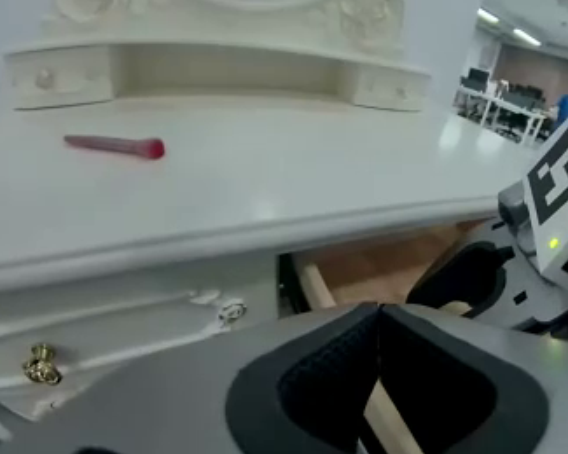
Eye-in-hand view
**How far does the camera sit from the spot at (427, 82)?**
16.1 inches

**Which is farther away in this picture, the spot at (402, 89) or the spot at (189, 322)?**
The spot at (402, 89)

**As seen in the photo, which lies farther from the camera: the spot at (221, 269) or the spot at (151, 82)?**
The spot at (151, 82)

**How much distance separates the camera from the spot at (338, 206)?**
7.4 inches

**Could you work out the distance between the spot at (402, 89) and the spot at (338, 206)?**
14.4 inches

